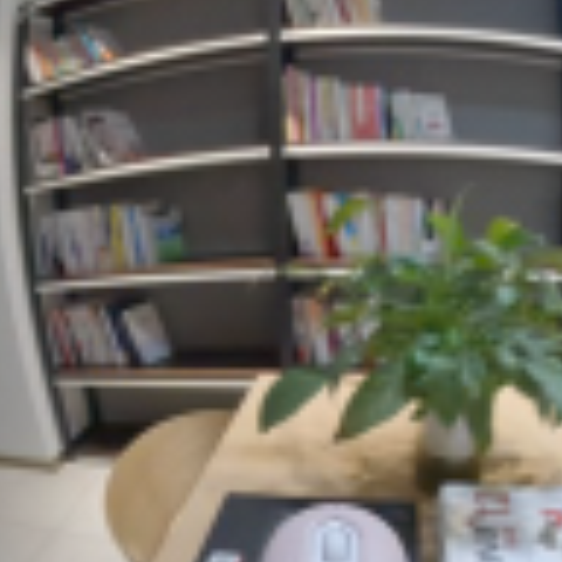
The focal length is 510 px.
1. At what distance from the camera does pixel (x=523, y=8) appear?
67.7 in.
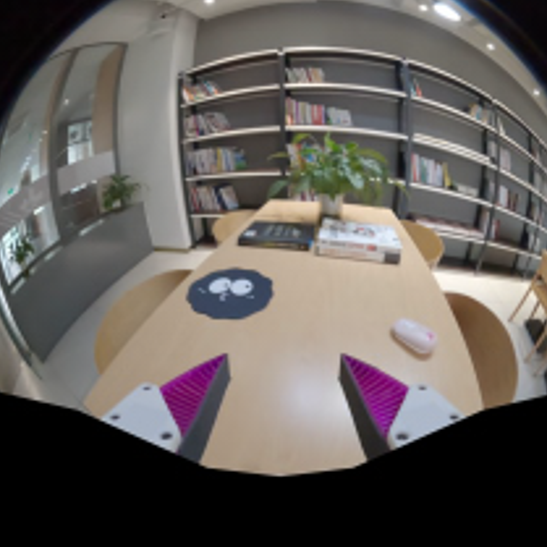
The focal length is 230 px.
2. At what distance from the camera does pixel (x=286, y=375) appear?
13.6 in.
